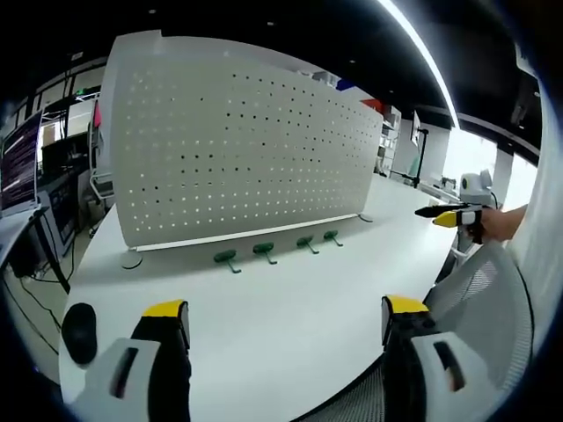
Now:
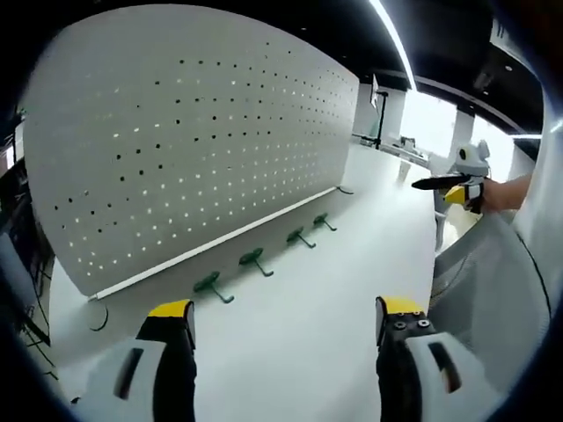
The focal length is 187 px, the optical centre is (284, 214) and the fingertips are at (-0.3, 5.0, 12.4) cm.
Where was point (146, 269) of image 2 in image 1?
[181, 240]
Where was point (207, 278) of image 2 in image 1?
[225, 253]
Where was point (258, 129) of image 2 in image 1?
[285, 155]
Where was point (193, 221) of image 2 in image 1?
[226, 213]
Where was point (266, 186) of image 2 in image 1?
[288, 201]
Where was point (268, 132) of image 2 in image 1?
[294, 158]
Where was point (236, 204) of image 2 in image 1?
[261, 209]
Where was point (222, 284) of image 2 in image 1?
[235, 261]
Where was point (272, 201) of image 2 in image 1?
[292, 214]
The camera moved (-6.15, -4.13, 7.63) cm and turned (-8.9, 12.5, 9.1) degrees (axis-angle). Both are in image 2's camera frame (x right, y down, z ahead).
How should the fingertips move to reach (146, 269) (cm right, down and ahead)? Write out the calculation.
Match in image 1: (181, 240)
Lens distortion: too large to triangulate
Depth by eye ~ 21.4 cm
Right of the camera ~ -20.6 cm
Down from the camera ~ 8.2 cm
Offset = (right, down, depth) - fingertips = (-20.6, 8.2, 21.4) - (-0.3, 5.0, 12.4) = (-20.3, 3.2, 9.0) cm
Is that point where the fingertips would close? no
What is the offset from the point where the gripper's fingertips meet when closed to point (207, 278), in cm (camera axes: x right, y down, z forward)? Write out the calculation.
Match in image 1: (225, 253)
Lens distortion: too large to triangulate
Depth by eye ~ 22.7 cm
Right of the camera ~ -10.4 cm
Down from the camera ~ 8.7 cm
Offset = (right, down, depth) - fingertips = (-10.4, 8.7, 22.7) - (-0.3, 5.0, 12.4) = (-10.1, 3.7, 10.3) cm
Is that point where the fingertips would close? no
